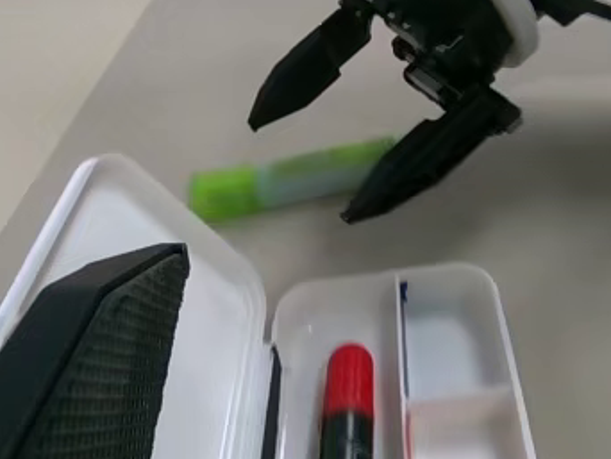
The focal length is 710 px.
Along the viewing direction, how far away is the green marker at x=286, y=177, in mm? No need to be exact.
354 millimeters
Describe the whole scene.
An open white plastic case with divided compartments sits on a greyish surface, with a red-and-black marker-like object inside it. A blurry green cylindrical object lies outside the case. Black gripper parts reach in from the top and the left.
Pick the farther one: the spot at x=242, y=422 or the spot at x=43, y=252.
the spot at x=242, y=422
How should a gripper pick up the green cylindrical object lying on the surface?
Grip it across its sides, around the middle
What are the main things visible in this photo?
Open white case, green marker-like object, red-and-black marker-like object, black gripper parts
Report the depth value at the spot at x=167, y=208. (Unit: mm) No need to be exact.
245 millimeters
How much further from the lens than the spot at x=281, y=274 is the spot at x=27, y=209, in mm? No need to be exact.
85 millimeters
